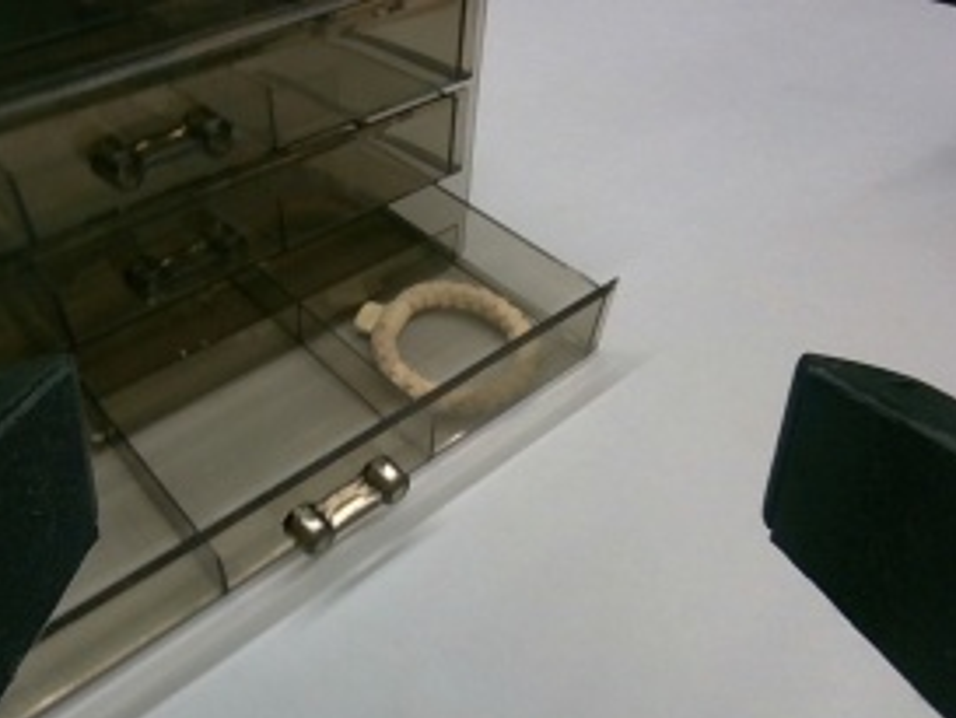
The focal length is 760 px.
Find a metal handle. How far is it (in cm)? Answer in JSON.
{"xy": [320, 520], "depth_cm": 19.6}
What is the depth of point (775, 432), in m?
0.24
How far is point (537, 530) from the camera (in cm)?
21.5
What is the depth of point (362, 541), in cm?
21.3
